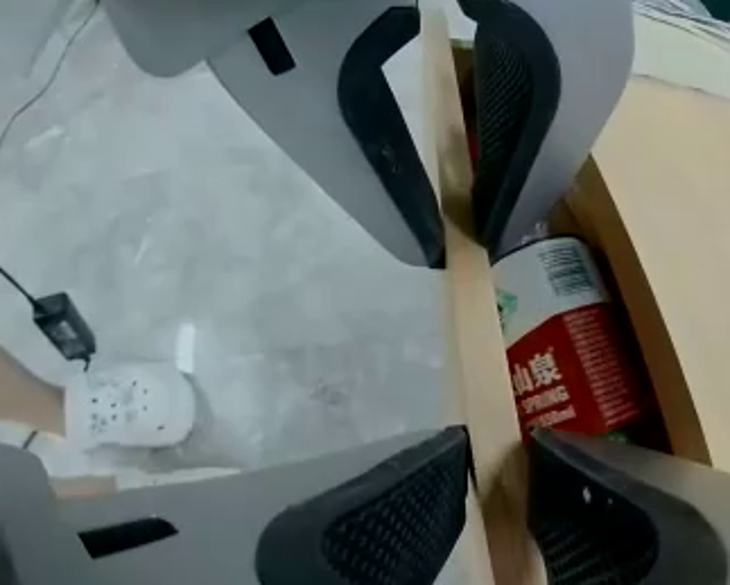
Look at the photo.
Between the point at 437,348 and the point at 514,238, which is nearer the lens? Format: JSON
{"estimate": "point at 514,238"}
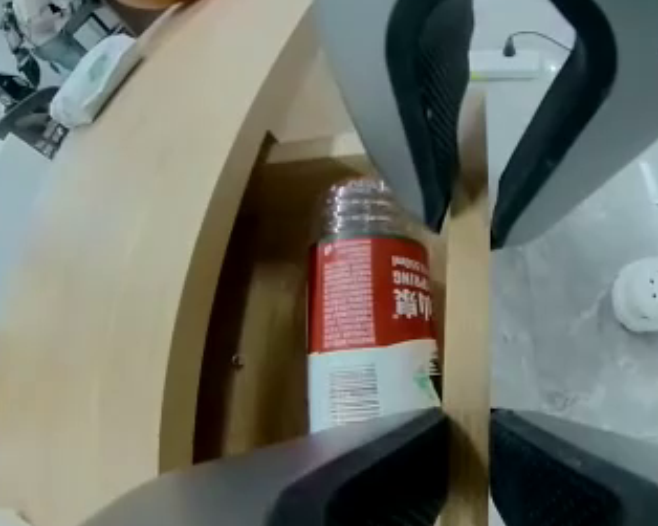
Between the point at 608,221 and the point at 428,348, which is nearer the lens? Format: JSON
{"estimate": "point at 428,348"}
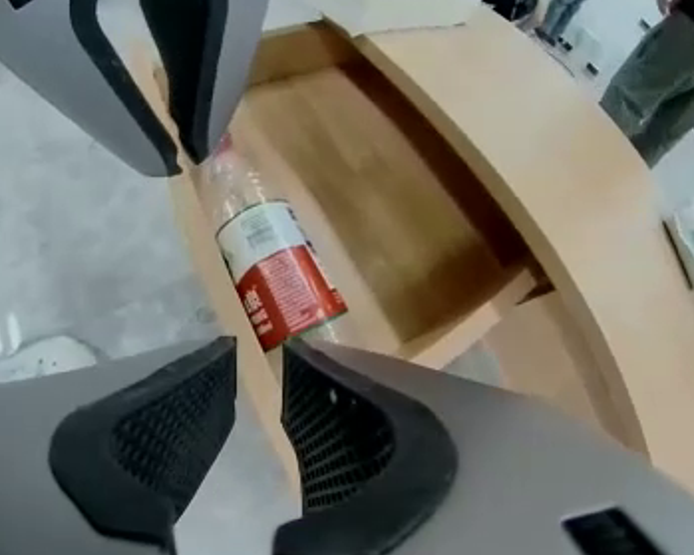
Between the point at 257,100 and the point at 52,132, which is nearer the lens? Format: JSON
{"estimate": "point at 257,100"}
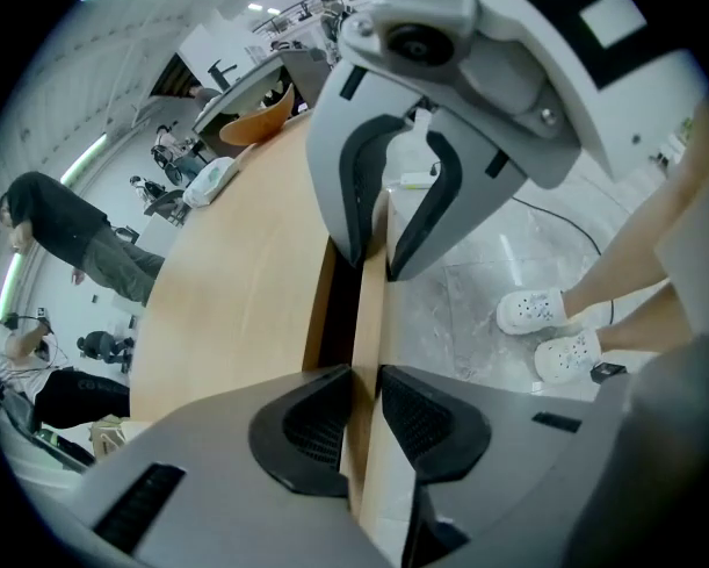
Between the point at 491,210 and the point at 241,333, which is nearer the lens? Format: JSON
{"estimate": "point at 491,210"}
